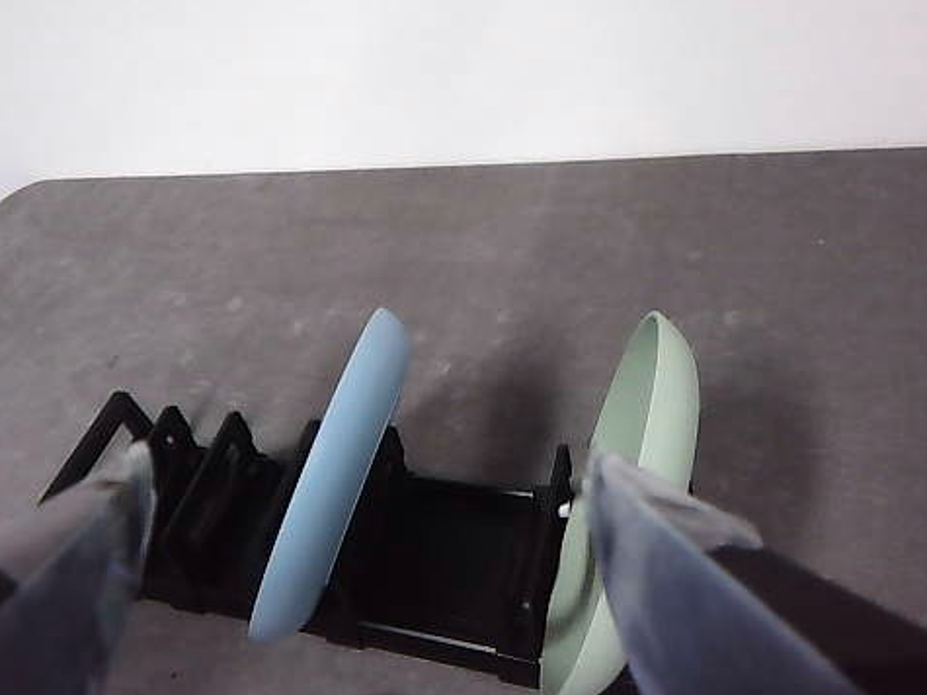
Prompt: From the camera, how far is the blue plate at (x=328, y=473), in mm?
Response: About 412 mm.

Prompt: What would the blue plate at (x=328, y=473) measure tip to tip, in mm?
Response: About 177 mm.

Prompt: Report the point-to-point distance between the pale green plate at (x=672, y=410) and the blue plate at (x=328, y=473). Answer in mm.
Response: About 156 mm.

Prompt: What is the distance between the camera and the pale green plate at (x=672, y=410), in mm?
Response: About 369 mm.

